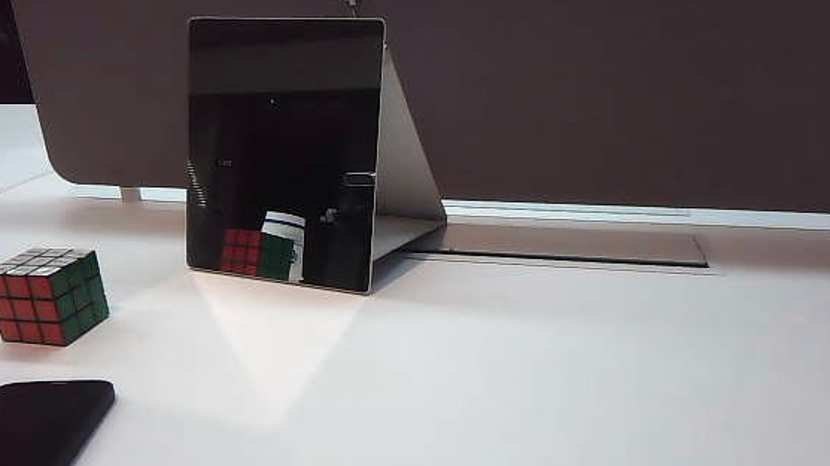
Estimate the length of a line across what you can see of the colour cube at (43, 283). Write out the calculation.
Physical size: about 8.1 cm
Edge pixels: (35, 249), (59, 345)
Apparent size = sqrt((59 - 35)^2 + (345 - 249)^2) = 99 px
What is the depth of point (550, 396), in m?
0.447
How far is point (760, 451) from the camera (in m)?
0.391
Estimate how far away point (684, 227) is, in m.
0.752
